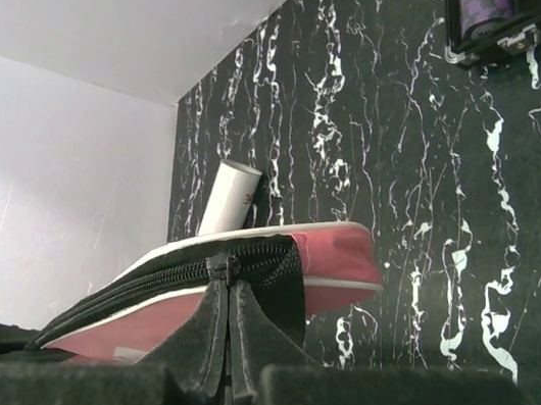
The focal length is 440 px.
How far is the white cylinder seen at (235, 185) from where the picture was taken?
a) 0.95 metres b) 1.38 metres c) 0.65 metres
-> c
